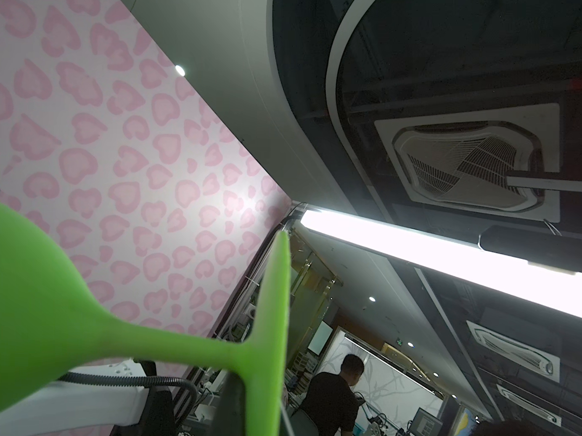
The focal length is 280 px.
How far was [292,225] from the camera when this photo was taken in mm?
914

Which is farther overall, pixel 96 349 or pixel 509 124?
pixel 509 124

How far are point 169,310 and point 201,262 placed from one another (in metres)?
0.149

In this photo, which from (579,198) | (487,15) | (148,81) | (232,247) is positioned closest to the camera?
(148,81)

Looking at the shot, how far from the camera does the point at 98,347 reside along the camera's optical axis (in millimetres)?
78

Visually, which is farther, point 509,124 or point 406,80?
point 406,80

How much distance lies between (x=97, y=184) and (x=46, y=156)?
0.104m

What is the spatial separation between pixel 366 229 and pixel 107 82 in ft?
2.169

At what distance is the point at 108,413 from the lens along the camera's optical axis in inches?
12.32

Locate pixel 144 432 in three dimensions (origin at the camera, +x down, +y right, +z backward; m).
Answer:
(0.253, -0.186, -0.333)

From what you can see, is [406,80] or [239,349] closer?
[239,349]

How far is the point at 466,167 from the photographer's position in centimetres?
229.7

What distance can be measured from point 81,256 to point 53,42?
0.405 metres

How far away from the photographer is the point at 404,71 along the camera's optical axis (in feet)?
7.555

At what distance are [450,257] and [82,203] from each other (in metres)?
0.766

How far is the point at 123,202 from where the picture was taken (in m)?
0.606

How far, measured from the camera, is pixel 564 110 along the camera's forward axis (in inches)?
68.37

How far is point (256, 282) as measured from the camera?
883 mm

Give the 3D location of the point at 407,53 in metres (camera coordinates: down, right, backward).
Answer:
(-1.118, 0.818, -2.196)

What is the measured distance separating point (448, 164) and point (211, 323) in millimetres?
2169

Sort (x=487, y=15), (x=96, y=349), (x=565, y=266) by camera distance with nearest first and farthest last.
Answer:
1. (x=96, y=349)
2. (x=565, y=266)
3. (x=487, y=15)

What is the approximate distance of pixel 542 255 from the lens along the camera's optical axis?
0.485m

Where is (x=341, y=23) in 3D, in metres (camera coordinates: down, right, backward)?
(-1.056, 0.275, -1.689)
